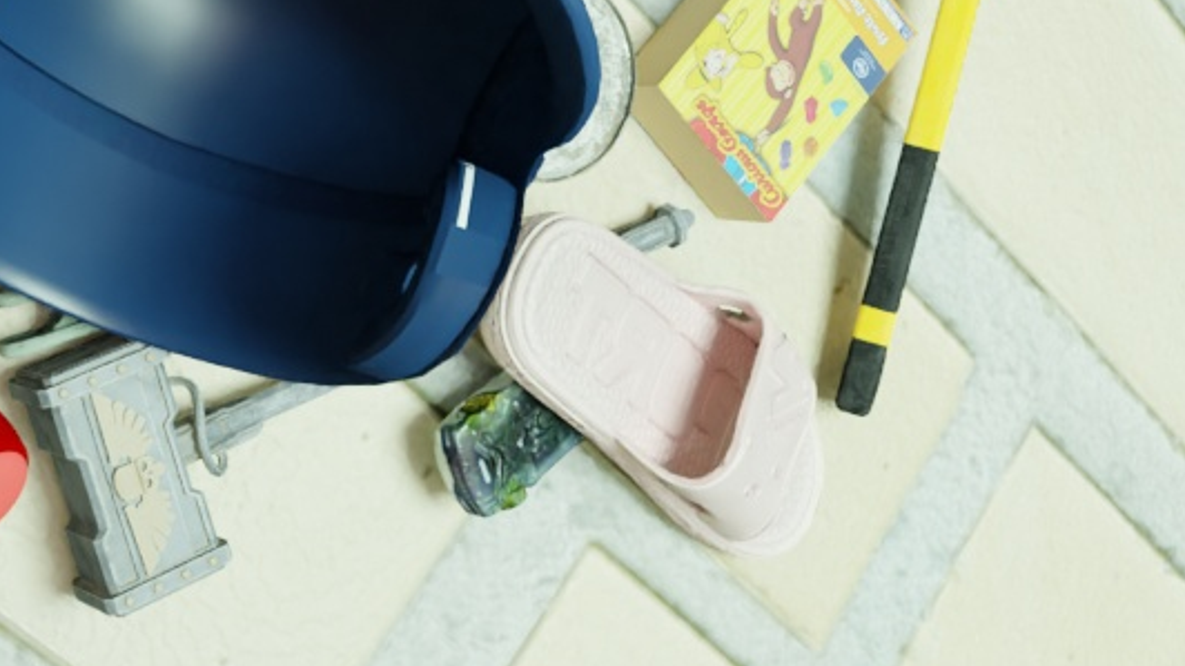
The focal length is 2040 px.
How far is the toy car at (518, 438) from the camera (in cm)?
89.3
